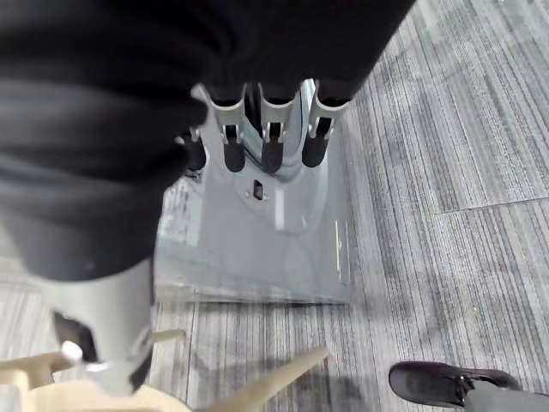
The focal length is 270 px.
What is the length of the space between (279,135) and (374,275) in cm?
46.3

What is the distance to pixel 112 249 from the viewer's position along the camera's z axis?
2.39 inches

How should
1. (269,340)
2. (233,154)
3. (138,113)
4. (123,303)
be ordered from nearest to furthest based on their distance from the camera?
(138,113) → (123,303) → (233,154) → (269,340)

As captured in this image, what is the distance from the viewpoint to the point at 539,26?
1.719 ft

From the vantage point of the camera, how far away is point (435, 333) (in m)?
0.478

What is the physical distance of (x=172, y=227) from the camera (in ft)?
0.507

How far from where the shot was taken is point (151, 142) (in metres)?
0.055

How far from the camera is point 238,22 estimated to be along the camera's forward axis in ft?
0.184

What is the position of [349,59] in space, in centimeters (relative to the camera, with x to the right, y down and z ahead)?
(2.1, -4.3, 7.1)

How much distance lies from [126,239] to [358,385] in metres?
0.582

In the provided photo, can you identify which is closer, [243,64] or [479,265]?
[243,64]

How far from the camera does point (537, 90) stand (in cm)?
49.9

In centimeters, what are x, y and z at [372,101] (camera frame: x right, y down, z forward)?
(24.5, -28.2, 63.4)

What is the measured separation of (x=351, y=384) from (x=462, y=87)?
0.641 meters

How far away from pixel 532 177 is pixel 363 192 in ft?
0.926

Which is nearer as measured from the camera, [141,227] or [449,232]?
[141,227]

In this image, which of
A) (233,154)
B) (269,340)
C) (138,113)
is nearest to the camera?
(138,113)

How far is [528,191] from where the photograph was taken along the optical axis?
1.532 feet

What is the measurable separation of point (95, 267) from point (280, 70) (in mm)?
67

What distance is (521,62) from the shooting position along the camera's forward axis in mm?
523

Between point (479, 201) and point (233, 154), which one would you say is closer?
point (233, 154)

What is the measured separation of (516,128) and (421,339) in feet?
1.408

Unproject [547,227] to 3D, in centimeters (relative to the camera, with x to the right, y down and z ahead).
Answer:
(46.4, 0.9, 44.4)
